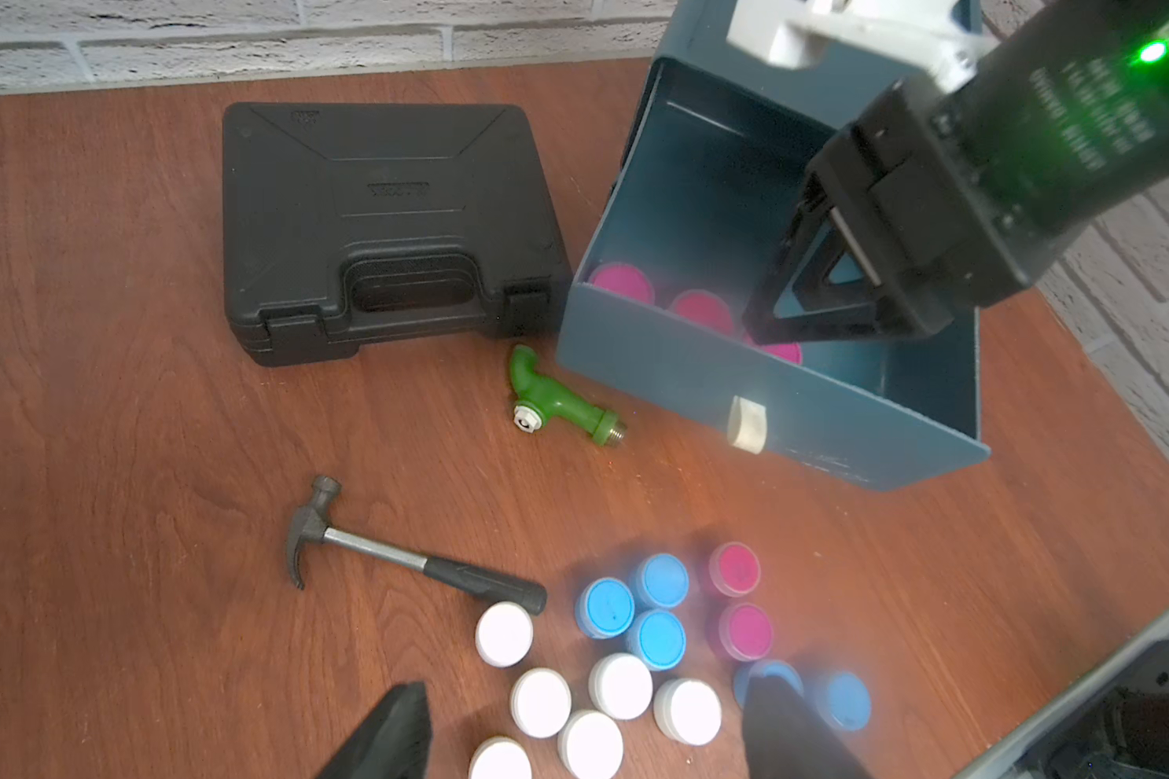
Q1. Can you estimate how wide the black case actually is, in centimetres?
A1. My estimate is 22.7 centimeters.

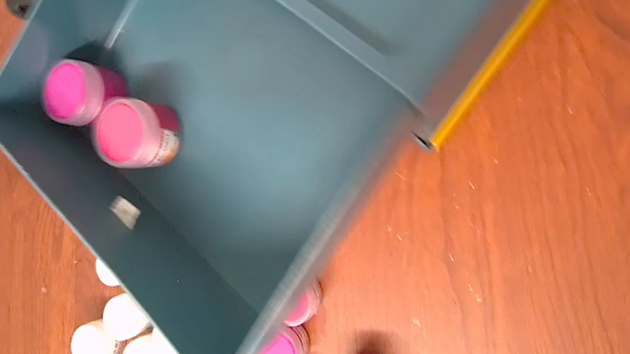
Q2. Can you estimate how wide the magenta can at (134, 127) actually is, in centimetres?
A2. My estimate is 4.4 centimeters.

